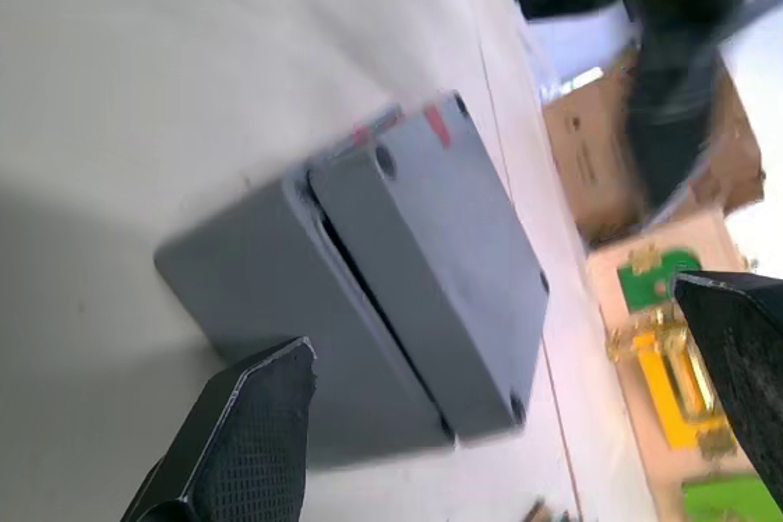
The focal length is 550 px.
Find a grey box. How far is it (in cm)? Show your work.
Location: (387, 251)
Edges: (300, 168), (453, 438)
Size in pixels = √((453 − 300)² + (438 − 168)²) = 310 px
Physical size ≈ 6.0 cm
Depth = focal length × physical size / size in pixels = 550 × 6.0 / 310 = 10.6 cm
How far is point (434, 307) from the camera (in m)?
0.101
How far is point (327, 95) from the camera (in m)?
0.193
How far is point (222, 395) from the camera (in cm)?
7.4
